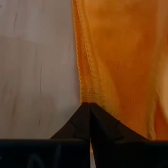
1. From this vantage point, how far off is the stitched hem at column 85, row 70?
~4.3 inches
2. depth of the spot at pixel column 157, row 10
~5.3 inches
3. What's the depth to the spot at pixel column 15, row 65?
~3.7 inches
